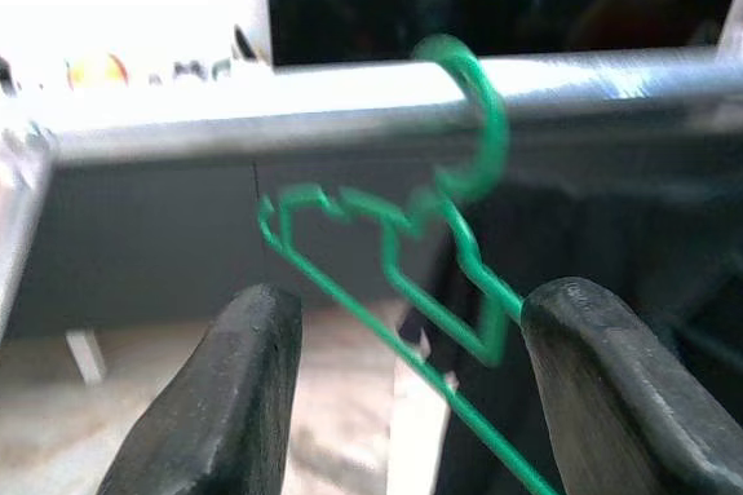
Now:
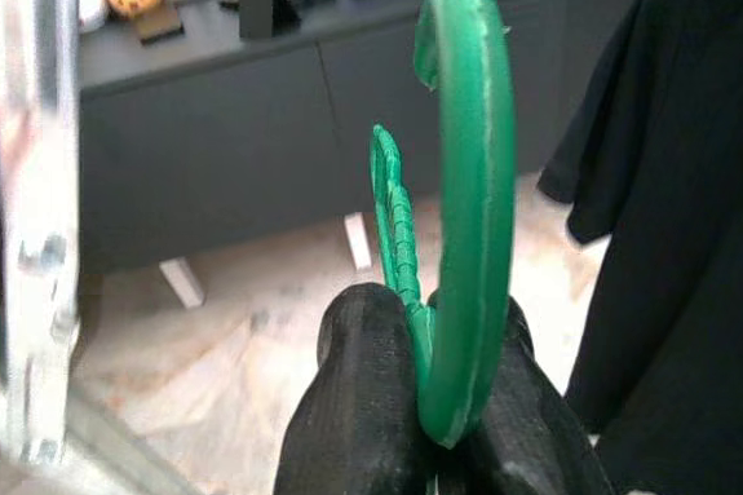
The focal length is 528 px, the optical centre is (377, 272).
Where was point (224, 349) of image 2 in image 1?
[115, 429]
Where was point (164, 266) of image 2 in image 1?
[70, 337]
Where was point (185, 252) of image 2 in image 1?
[95, 328]
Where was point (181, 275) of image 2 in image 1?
[86, 348]
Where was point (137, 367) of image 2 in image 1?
[18, 439]
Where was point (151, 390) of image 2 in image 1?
[27, 465]
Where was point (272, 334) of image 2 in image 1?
hidden
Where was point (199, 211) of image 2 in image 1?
[117, 291]
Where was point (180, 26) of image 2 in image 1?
hidden
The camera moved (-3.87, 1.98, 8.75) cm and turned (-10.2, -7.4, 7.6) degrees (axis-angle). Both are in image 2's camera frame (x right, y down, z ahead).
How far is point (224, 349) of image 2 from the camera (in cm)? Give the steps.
Match in image 1: (115, 429)
Lens distortion: small
Corrected for the turn = (115, 429) rotated by (10.2, 7.4, -7.6) degrees = (218, 352)
Disparity in x = 218 - 224 = -6 px, too small to triangulate
Estimated depth ≈ 103.2 cm
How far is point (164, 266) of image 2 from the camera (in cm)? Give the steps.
Match in image 1: (70, 337)
Lens distortion: small
Corrected for the turn = (70, 337) rotated by (10.2, 7.4, -7.6) degrees = (162, 275)
Disparity in y = 275 - 266 = 9 px, too small to triangulate
Estimated depth ≈ 98.8 cm
